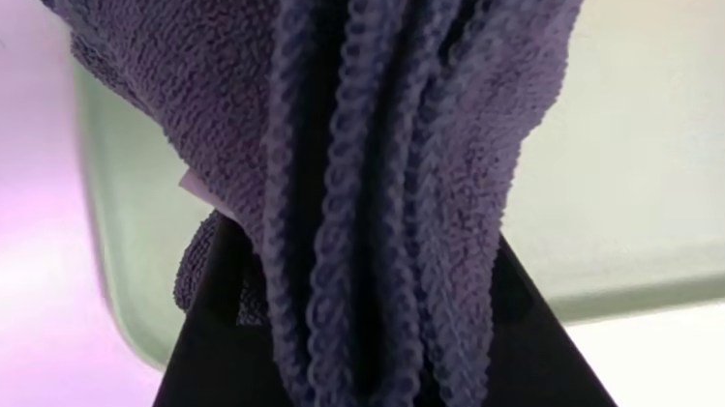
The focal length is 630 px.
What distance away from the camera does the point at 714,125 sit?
27.5 centimetres

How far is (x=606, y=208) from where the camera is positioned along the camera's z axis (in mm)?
273

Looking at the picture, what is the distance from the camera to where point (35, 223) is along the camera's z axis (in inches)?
8.99

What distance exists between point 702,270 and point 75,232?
263 millimetres

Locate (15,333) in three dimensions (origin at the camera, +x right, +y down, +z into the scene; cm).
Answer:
(-13.7, 5.2, 23.6)

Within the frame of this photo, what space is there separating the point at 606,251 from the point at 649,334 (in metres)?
0.04

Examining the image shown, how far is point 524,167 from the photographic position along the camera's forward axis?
0.858 feet

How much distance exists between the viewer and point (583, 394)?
0.254 ft

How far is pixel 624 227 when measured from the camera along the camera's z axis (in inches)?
10.91

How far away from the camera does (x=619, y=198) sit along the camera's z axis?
274mm

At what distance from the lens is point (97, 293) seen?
23.9cm

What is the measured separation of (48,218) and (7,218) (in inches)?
0.62

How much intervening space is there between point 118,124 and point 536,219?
0.17m

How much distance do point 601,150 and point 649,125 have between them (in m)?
0.02

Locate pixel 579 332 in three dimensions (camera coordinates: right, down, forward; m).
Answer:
(0.092, 0.055, 0.285)

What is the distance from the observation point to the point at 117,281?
23.8 cm

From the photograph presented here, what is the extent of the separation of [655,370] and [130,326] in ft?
0.75

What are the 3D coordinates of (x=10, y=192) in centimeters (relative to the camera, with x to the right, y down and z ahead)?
(-13.4, -0.4, 22.4)
